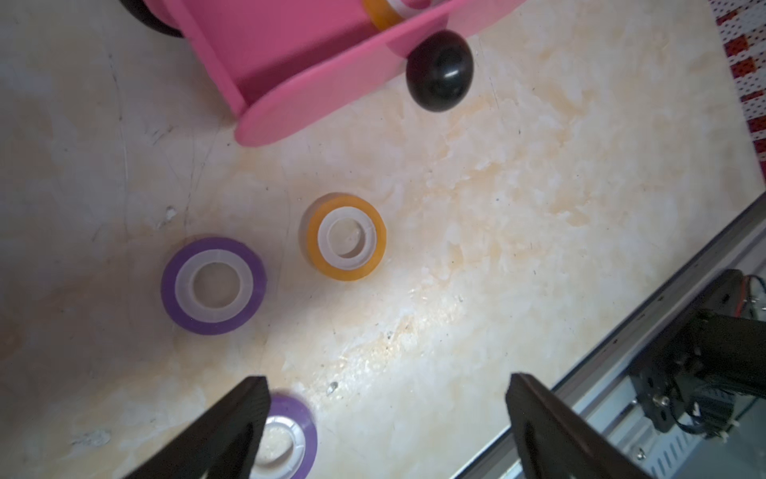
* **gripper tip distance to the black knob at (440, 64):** 12.1 centimeters
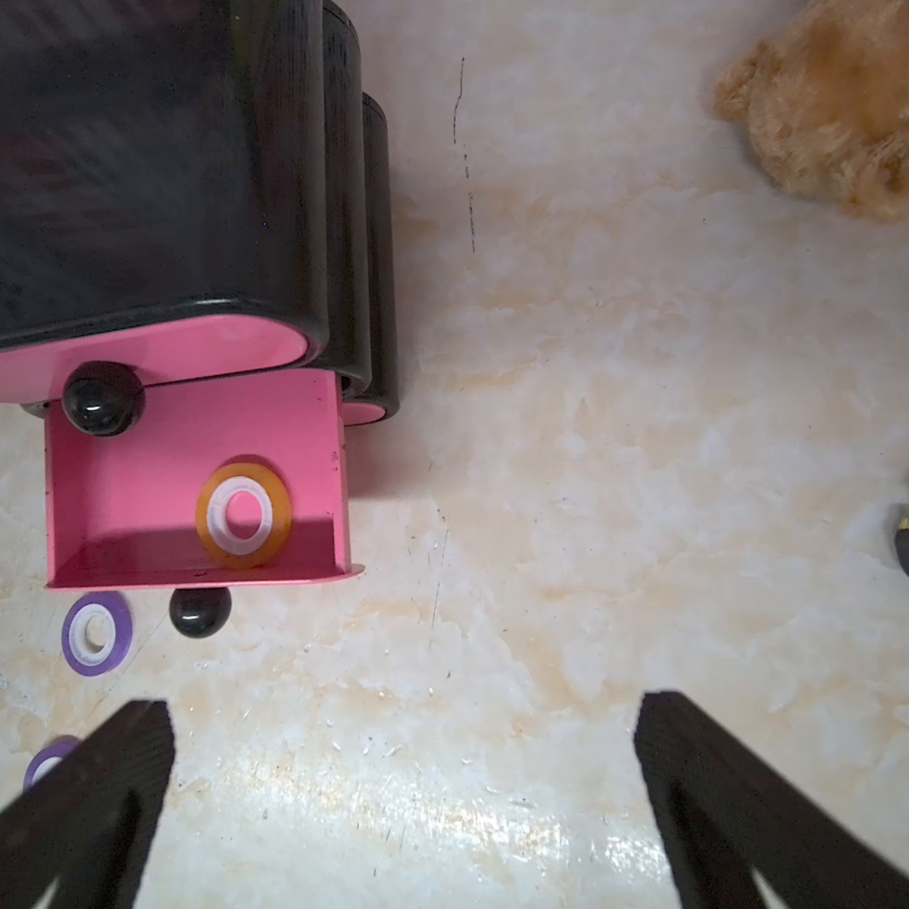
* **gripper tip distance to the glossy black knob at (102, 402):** 18.3 centimeters
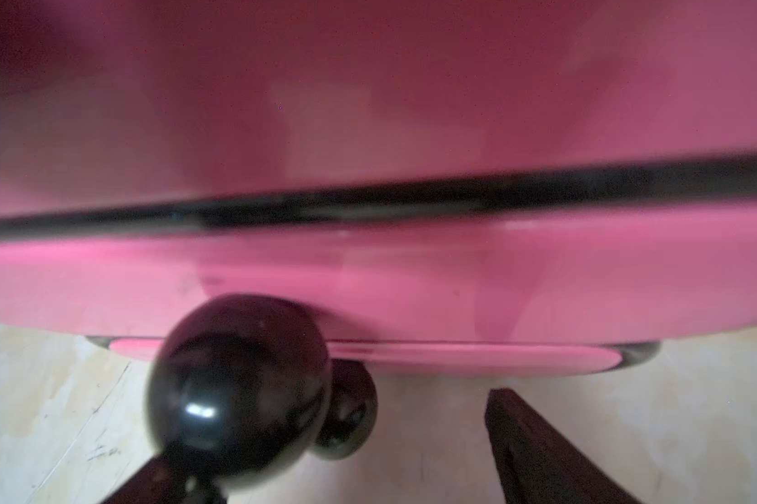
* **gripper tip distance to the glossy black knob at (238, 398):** 5.8 centimeters
